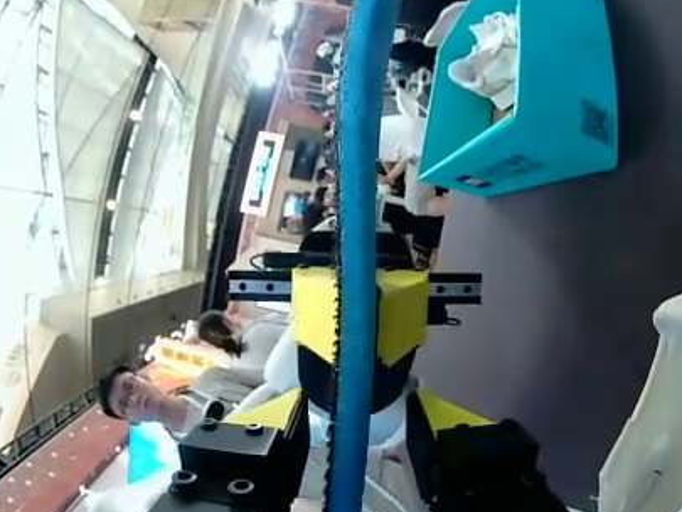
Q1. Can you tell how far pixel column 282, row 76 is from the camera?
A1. Roughly 6.39 m.

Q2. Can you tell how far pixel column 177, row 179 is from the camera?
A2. Roughly 6.42 m.

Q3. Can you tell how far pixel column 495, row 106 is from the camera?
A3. Roughly 0.62 m.

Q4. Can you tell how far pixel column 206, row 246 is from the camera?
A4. Roughly 7.35 m.

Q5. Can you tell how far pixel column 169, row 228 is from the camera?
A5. Roughly 6.60 m.

